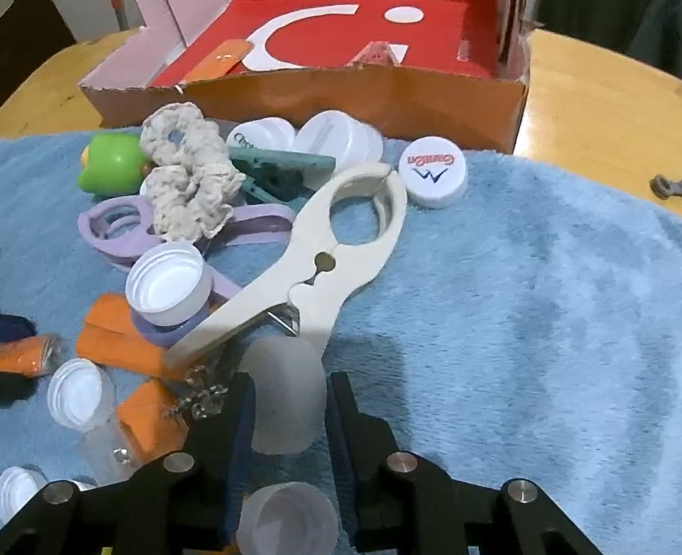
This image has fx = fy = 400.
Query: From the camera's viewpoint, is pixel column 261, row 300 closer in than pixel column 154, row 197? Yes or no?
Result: yes
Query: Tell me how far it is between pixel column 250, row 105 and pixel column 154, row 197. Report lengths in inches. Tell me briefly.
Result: Around 2.8 inches.
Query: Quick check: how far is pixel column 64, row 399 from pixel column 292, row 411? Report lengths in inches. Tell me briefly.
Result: The distance is about 4.1 inches.
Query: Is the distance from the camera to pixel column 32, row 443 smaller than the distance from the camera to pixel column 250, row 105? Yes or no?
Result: yes
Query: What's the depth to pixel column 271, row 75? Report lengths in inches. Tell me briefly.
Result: Depth: 6.5 inches.
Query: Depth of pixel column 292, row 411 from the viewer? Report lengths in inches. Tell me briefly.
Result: I'd estimate 4.5 inches.
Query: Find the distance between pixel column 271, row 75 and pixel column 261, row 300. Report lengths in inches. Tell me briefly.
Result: That's roughly 4.2 inches.
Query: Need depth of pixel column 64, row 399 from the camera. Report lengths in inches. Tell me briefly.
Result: 5.2 inches, roughly.
